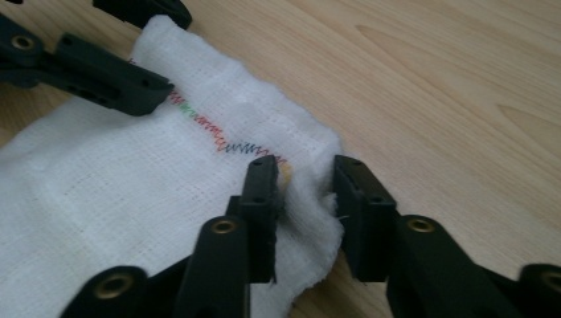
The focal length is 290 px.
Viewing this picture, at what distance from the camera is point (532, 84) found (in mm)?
128

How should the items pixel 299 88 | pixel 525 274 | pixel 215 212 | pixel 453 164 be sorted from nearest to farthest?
pixel 525 274 < pixel 215 212 < pixel 453 164 < pixel 299 88

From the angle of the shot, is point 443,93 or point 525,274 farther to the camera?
point 443,93

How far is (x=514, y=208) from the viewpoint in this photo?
10.6cm

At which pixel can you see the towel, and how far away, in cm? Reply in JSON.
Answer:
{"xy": [134, 179], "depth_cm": 9.7}

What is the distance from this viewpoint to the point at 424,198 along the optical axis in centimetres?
11.1

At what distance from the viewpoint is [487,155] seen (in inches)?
4.56

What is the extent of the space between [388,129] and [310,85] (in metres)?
0.041

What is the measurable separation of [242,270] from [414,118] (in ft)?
0.346

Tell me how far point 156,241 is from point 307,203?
0.156 feet

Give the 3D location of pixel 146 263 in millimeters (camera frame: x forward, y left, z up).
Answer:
(85, 40, -31)

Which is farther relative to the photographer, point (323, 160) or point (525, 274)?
point (323, 160)

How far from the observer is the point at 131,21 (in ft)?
0.478

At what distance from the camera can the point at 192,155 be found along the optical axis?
101 millimetres

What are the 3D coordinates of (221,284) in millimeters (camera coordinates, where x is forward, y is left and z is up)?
(49, 10, -22)

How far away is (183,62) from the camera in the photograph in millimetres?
122

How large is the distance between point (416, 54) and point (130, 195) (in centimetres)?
13.9

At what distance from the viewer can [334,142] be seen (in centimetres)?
9.8
